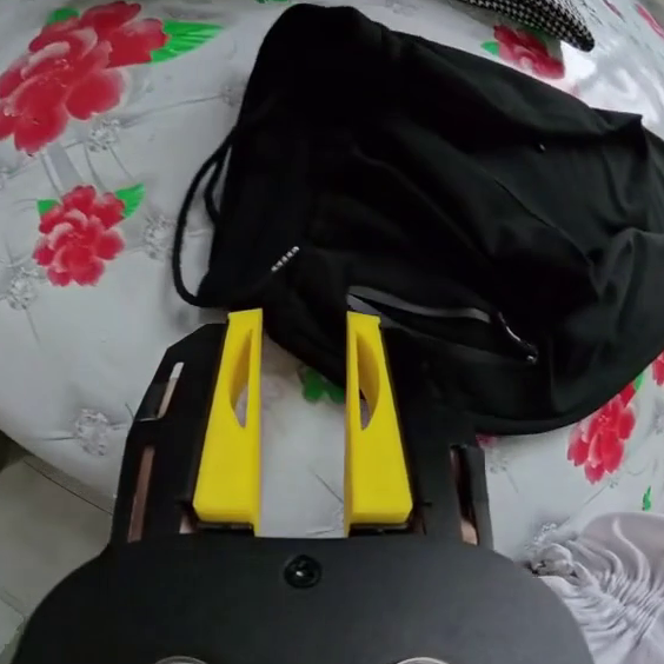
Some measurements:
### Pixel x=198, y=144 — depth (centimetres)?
20.5

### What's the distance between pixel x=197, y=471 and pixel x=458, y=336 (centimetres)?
19.1

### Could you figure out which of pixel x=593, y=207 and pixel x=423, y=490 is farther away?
pixel x=593, y=207

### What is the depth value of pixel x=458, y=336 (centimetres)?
21.7

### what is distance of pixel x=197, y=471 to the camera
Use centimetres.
6.7

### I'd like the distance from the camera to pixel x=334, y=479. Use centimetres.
20.5

